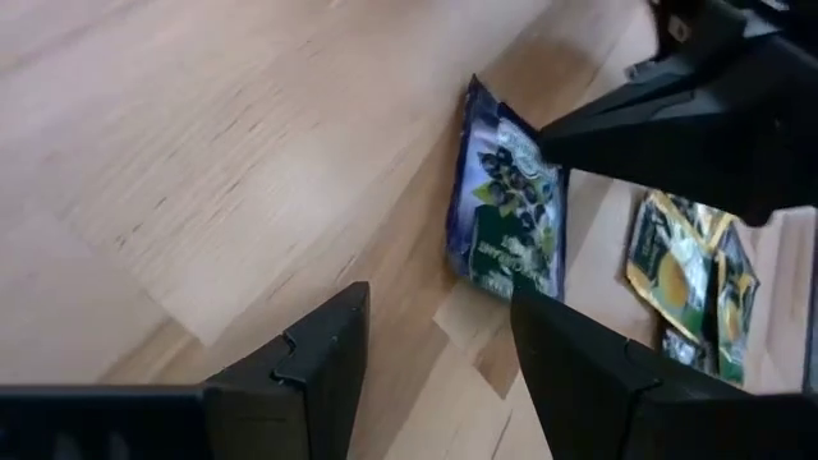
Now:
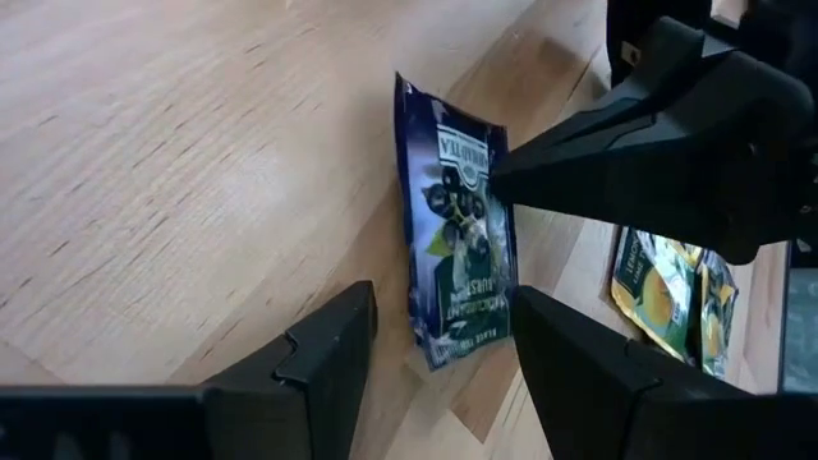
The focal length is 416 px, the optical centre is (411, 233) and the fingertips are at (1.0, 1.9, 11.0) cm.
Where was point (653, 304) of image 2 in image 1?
[669, 287]
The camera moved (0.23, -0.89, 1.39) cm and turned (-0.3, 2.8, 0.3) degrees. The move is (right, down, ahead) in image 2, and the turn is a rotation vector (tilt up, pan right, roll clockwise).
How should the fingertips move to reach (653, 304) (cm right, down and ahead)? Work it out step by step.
Same point in image 1: (669, 287)
Lens distortion: small
With the camera's turn undone = (669, 287) rotated by (0.3, -2.8, -0.3) degrees = (642, 282)
Parallax in y = 282 - 304 = -22 px
Pixels from centre = 282 - 233 = 49 px
Depth = (focal length * move down - pixels from centre * move ahead) / parallax = (416 * (-0.89) - 49 * 1.39) / (-22) = (-370.24 - 68.11) / (-22) = -438.35 / (-22) = 19.9 cm
Right of the camera ~ 11.7 cm
Down from the camera ~ 3.5 cm
Offset = (right, down, depth) - fingertips = (11.7, 3.5, 19.9) - (1.0, 1.9, 11.0) = (10.7, 1.6, 8.9) cm
Between the fingers? no
